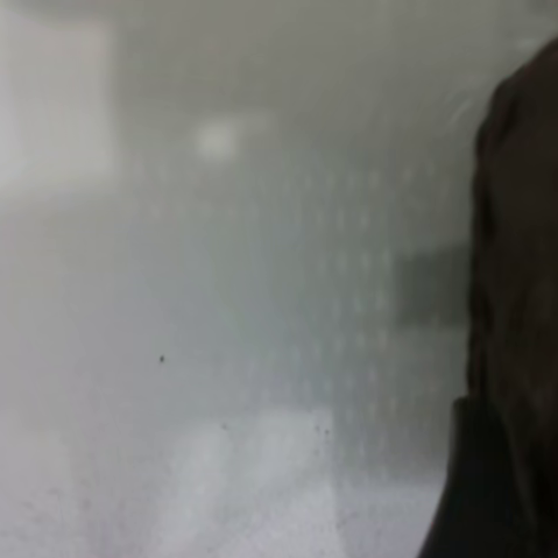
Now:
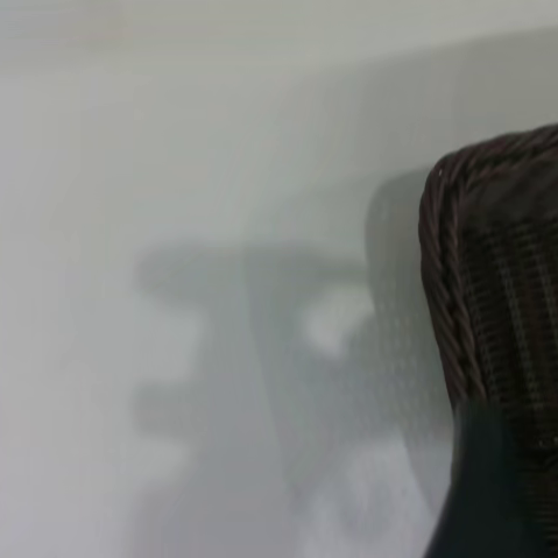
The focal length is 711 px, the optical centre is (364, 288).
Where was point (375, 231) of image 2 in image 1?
[365, 38]
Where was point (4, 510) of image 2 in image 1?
out of view
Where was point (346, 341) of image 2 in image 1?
[259, 277]
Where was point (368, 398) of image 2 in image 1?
[286, 392]
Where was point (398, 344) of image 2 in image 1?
[366, 294]
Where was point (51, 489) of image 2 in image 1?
out of view
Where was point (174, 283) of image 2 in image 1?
out of view
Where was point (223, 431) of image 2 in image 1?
out of view
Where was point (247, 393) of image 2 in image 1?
[18, 361]
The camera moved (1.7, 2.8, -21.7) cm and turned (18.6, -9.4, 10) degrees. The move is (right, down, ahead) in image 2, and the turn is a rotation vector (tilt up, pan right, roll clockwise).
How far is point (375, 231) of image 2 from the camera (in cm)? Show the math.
In image 1: (365, 38)
Lens distortion: small
With the camera's turn undone = (365, 38) rotated by (-18.6, 9.4, -10) degrees = (458, 270)
Parallax in x = 458 − 375 = 83 px
Pixels from centre = 458 − 364 = 94 px
Depth = (focal length × move right − pixels from centre × move ahead) ÷ parallax = (711 × 1.7 − 94 × (-21.7)) ÷ 83 = (1208.7 − (-2039.8)) ÷ 83 = 3248.5 ÷ 83 = 39.1 cm
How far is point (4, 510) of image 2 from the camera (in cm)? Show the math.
In image 1: out of view, so can't triangulate
Estimated depth ≈ 36.2 cm
